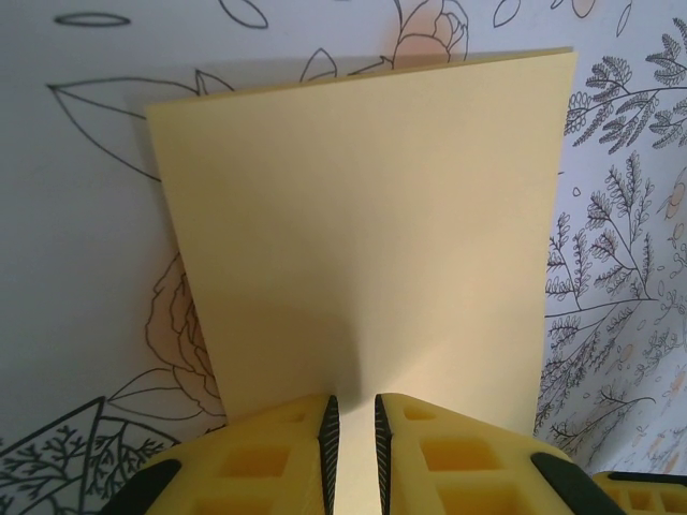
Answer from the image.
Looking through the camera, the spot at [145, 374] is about 68 mm away.
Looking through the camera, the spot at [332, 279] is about 82 mm away.
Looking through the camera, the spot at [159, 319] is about 67 mm away.
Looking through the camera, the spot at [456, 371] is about 112 mm away.
